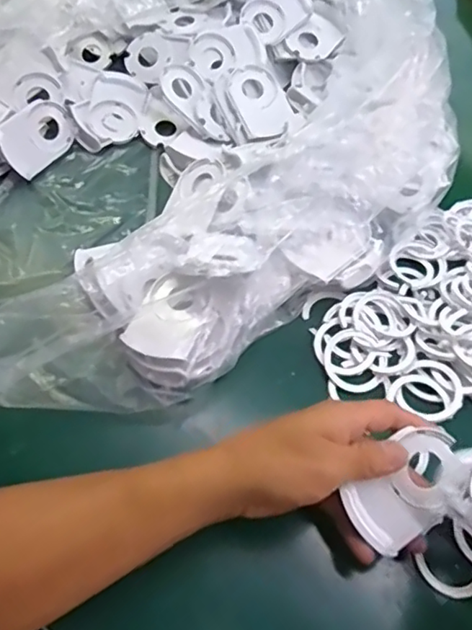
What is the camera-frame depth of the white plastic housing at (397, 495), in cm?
36.4
